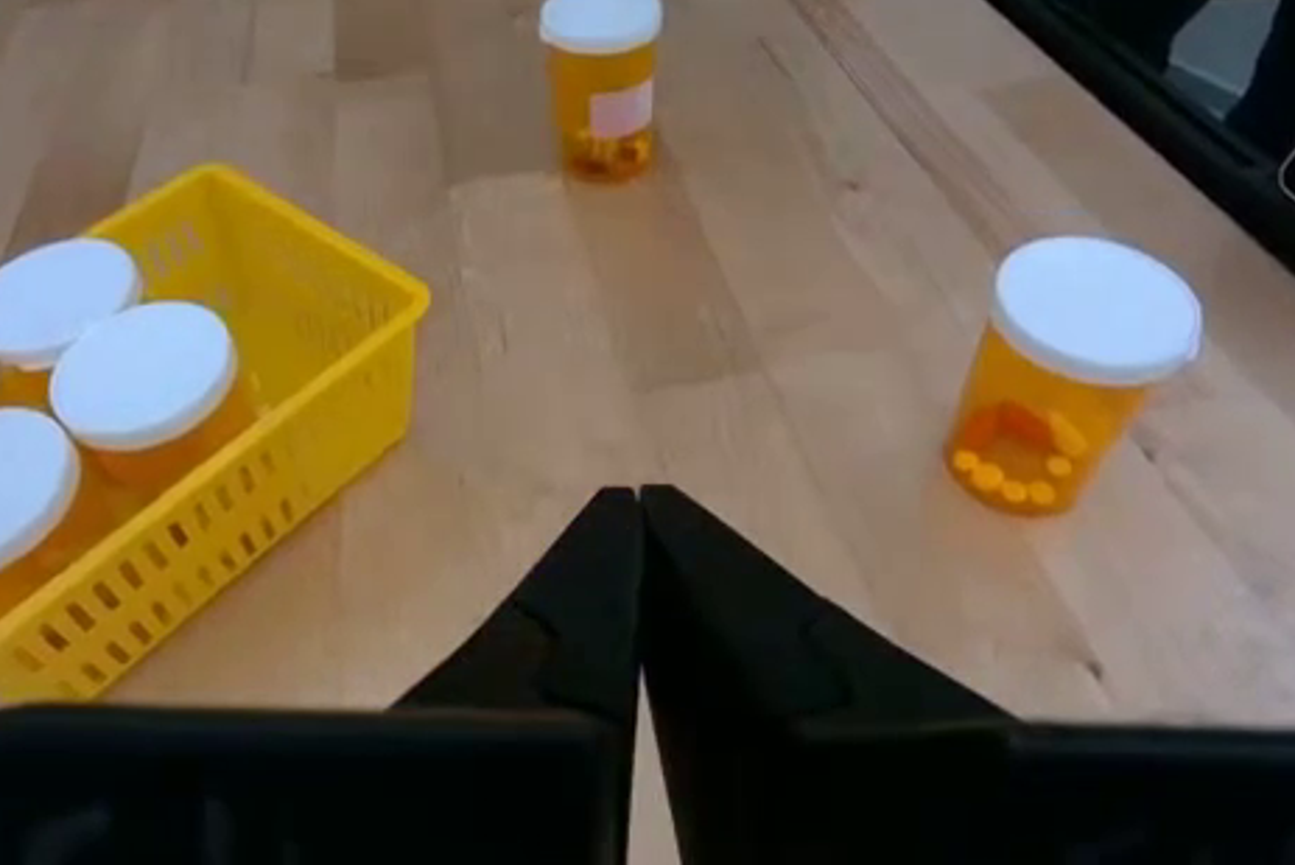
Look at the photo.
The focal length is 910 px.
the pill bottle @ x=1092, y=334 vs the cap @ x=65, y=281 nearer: pill bottle
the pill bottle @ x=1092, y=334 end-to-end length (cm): 7.4
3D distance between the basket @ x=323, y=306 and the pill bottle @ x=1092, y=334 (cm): 21.2
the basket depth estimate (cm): 29.0
